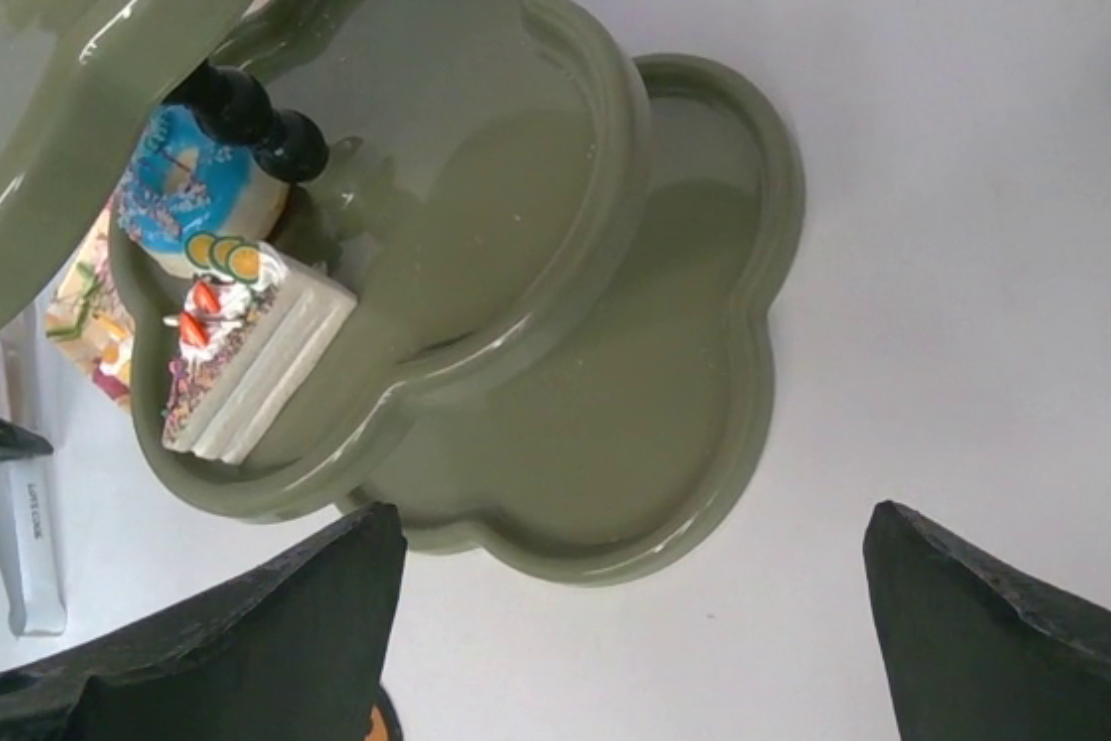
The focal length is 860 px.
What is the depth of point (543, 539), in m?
0.38
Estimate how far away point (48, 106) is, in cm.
16.4
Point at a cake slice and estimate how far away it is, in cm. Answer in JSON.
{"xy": [265, 316], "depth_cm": 26.7}
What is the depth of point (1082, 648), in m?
0.08
